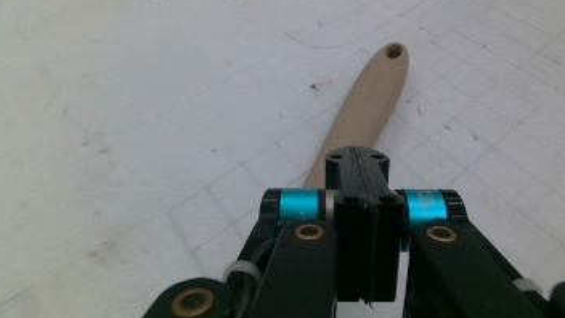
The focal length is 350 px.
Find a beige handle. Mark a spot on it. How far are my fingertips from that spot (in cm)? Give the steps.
Where the fingertips would meet: pixel (349, 183), depth ~ 11.4 cm
Beige handle: pixel (368, 106), depth ~ 17.1 cm
Forward = object depth - fingertip depth = 17.1 - 11.4 = 5.7 cm
Right of the fingertips ~ 1.4 cm
Down from the fingertips ~ -3.4 cm
Total distance = sqrt(forward**2 + right**2 + down**2) = sqrt(5.7**2 + 1.4**2 + (-3.4)**2) = 6.8 cm
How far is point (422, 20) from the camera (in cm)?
22.7
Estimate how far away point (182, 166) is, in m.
0.170
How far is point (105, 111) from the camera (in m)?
0.194
